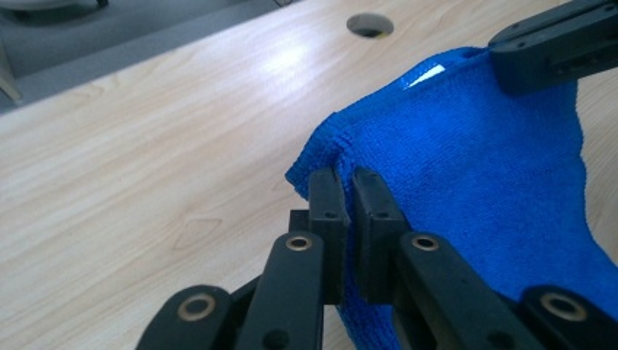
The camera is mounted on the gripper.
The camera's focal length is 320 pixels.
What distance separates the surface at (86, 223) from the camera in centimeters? 19.4
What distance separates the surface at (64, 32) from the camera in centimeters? 134.2
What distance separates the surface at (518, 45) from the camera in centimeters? 12.8
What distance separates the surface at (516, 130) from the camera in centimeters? 13.7
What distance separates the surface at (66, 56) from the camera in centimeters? 125.2
